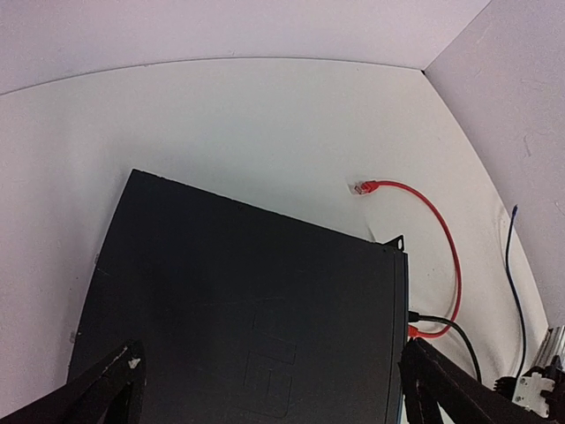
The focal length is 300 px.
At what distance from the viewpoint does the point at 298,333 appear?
0.231m

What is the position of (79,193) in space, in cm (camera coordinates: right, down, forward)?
(-18.9, -1.3, 25.1)

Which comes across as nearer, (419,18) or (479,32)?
(419,18)

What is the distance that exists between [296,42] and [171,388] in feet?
1.542

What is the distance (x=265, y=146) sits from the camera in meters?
0.354

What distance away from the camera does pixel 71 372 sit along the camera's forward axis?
15.6 cm

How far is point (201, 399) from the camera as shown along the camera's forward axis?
0.183 meters

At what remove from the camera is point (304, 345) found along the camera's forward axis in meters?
0.228

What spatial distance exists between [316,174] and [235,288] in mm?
189

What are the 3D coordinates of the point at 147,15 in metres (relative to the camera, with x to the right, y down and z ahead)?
(-0.146, -0.221, 0.278)

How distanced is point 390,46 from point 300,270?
1.659 ft

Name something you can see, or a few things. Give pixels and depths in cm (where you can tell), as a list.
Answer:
- switch (248, 301): 22.8 cm
- black cable (456, 328)
- red plug (364, 187): 37.3 cm

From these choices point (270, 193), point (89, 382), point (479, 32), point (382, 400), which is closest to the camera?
point (89, 382)

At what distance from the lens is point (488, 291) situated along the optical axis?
1.335ft

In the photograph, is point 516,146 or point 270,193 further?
point 516,146

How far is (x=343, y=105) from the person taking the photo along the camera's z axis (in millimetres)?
445

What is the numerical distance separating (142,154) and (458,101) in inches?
27.39

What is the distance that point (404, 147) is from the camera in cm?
46.2
